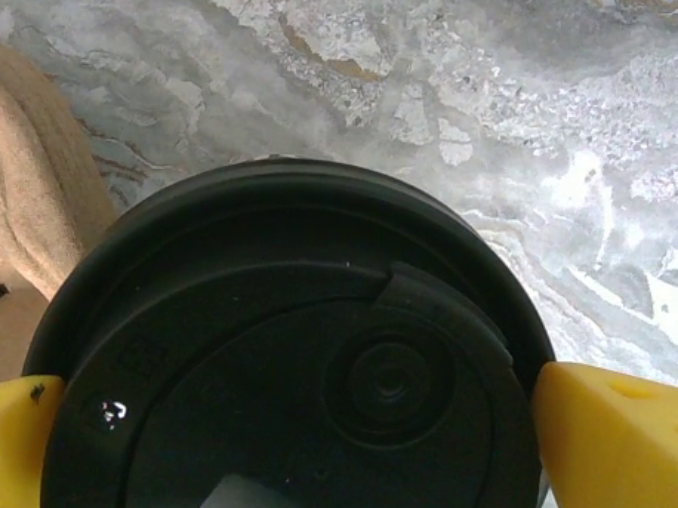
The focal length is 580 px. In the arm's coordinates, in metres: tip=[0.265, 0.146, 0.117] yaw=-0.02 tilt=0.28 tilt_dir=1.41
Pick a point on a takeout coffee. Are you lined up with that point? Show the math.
Takeout coffee: pixel (280, 341)
Spot straight below the gripper: (303, 397)
Error right in the picture ≈ -0.003 m
Error up in the picture ≈ 0.015 m
Picture right, in the arm's axes = (cos(yaw), sin(yaw)) = (cos(-0.02), sin(-0.02)) = (1.000, -0.020)
Picture up, in the arm's axes = (-sin(yaw), cos(yaw)) = (0.020, 1.000)
Move = error right × picture right + error up × picture up = -0.003 × (1.000, -0.020) + 0.015 × (0.020, 1.000) = (-0.003, 0.015) m
Goal = tip + move = (0.265, 0.146) + (-0.003, 0.015) = (0.262, 0.161) m
Length of the move = √((-0.003)² + 0.015²) = 0.015 m
Lined up (within 0.02 m)? 0.015 < 0.02, so yes
